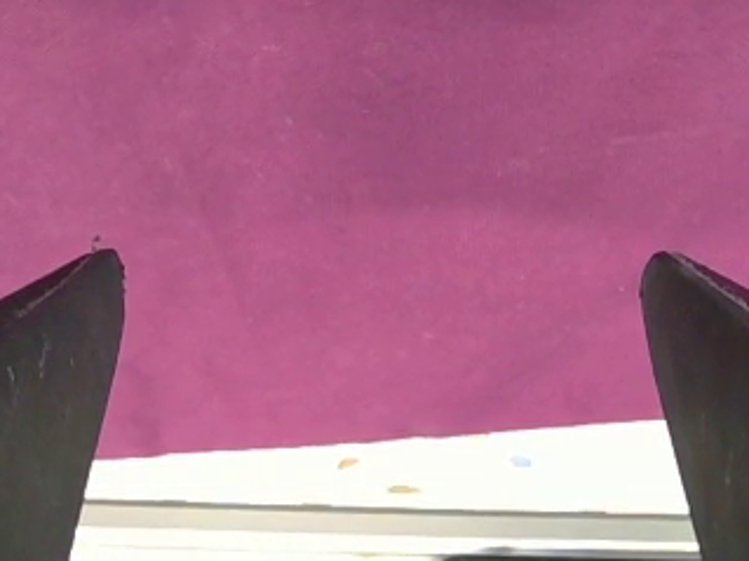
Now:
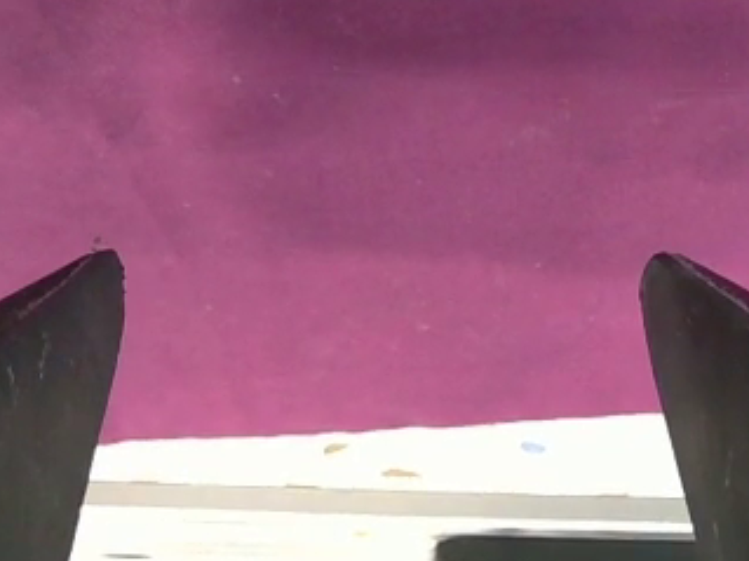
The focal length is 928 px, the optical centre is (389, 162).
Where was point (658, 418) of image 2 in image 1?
[637, 426]
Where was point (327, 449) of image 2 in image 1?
[341, 464]
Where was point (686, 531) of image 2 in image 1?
[659, 548]
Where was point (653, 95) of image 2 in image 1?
[607, 133]
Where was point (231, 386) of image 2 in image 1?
[262, 396]
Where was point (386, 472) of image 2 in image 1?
[391, 489]
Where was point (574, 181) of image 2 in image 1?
[549, 205]
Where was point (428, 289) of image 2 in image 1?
[432, 302]
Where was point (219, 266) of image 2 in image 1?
[262, 281]
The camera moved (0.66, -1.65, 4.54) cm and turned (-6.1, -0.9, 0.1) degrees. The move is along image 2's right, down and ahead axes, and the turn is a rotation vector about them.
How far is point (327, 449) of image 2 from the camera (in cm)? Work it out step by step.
Match in image 1: (341, 464)
Lens distortion: small
Without the rotation = (341, 464) rotated by (6.1, 0.9, -0.1) degrees = (357, 358)
Disparity in y = 358 − 449 = -91 px
Pixels from centre = 358 − 162 = 196 px
Depth = (focal length × move down − pixels from centre × move ahead) / disparity = (928 × (-1.65) − 196 × 4.54) / (-91) = (-1531.2 − 889.84) / (-91) = -2421.04 / (-91) = 26.6 cm
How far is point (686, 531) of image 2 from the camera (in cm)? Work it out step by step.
Match in image 1: (659, 548)
Lens distortion: small
Without the rotation = (659, 548) rotated by (6.1, 0.9, -0.1) degrees = (665, 438)
Disparity in y = 438 − 531 = -93 px
Pixels from centre = 438 − 162 = 276 px
Depth = (focal length × move down − pixels from centre × move ahead) / disparity = (928 × (-1.65) − 276 × 4.54) / (-93) = (-1531.2 − 1253.04) / (-93) = -2784.24 / (-93) = 29.9 cm
